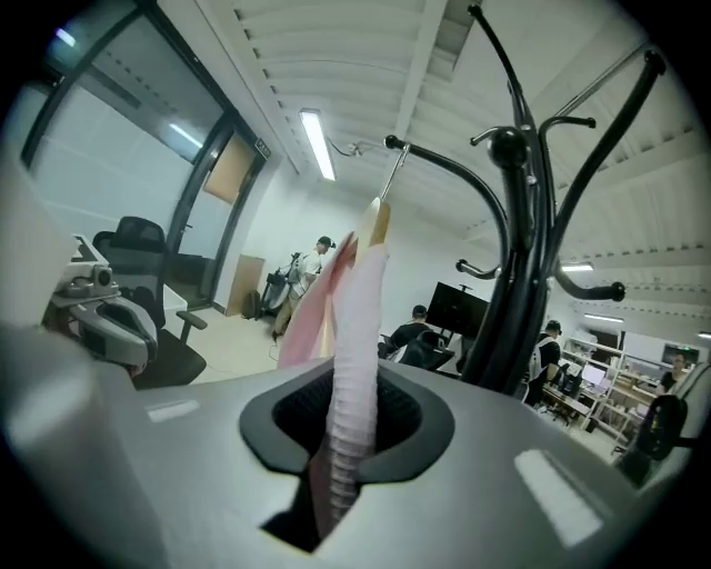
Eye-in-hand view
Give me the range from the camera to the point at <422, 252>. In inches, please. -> ~113.7 in.
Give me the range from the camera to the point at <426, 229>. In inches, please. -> ~113.5 in.
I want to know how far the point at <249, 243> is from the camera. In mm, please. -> ~2329 mm.
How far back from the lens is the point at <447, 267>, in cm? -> ~287.3 cm.
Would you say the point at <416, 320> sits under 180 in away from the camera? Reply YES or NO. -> YES.
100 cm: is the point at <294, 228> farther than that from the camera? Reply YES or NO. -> YES.
